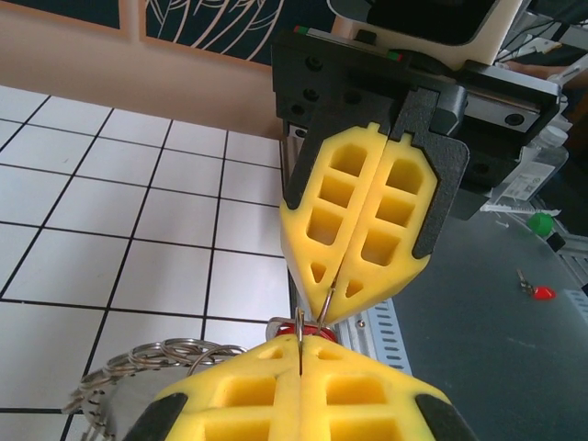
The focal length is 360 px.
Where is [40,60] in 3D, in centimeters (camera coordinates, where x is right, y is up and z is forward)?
(-43.9, 28.4, 62.9)

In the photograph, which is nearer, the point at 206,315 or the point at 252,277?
the point at 206,315

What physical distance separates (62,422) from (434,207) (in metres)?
0.343

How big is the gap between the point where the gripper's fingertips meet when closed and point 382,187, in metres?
0.058

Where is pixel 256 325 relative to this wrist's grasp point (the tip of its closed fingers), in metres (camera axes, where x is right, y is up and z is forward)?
(-0.041, -0.081, 0.313)

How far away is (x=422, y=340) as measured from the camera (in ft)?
1.478

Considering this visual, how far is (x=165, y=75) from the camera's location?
2.174ft

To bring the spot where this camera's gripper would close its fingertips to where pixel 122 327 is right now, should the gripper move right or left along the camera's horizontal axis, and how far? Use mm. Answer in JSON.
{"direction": "left", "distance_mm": 173}

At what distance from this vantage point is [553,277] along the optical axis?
0.612 meters

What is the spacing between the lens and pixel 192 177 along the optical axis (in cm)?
55.7

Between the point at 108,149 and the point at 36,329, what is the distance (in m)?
0.302

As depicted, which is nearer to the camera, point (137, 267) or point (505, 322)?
point (137, 267)

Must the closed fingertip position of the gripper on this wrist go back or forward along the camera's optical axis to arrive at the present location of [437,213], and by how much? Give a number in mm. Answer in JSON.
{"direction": "forward", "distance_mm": 20}

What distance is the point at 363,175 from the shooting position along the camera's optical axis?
0.387ft

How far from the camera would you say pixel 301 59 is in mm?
132

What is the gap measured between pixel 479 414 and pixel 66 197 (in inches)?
22.04

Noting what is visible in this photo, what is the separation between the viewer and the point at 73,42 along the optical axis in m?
0.616

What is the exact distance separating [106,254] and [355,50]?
39.0cm

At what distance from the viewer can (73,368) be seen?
32.8 cm

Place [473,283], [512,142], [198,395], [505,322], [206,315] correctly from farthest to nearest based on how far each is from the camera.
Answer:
[473,283] > [505,322] > [206,315] > [512,142] > [198,395]

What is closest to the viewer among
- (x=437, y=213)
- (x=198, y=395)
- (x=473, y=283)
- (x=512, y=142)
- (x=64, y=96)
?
(x=198, y=395)

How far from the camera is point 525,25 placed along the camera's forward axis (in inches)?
24.08

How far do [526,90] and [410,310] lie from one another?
15.59 inches

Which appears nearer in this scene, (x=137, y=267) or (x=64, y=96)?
(x=137, y=267)

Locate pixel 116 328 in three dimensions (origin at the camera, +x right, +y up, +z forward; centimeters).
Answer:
(-17.7, -10.7, 36.3)

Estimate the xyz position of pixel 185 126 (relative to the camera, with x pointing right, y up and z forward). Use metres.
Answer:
(-0.192, 0.172, 0.649)

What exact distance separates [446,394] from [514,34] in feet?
1.922
